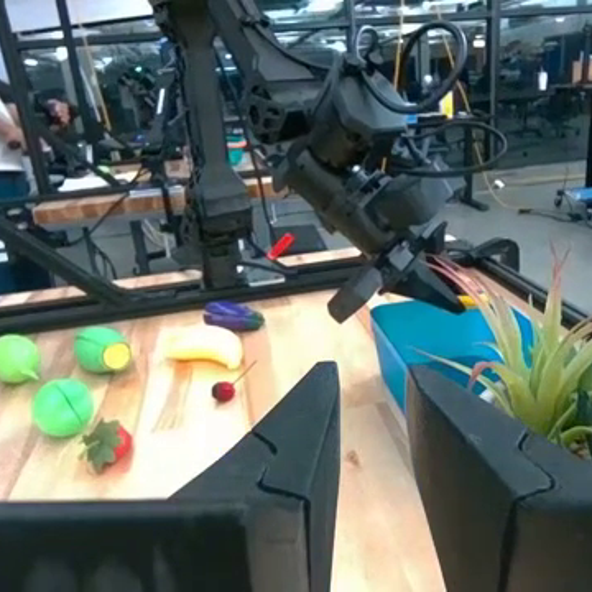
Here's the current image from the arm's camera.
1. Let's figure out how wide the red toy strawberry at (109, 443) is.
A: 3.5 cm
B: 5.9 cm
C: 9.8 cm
A: 3.5 cm
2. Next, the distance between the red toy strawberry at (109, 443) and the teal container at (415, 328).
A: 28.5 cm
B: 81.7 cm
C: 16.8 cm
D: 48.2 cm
A: 28.5 cm
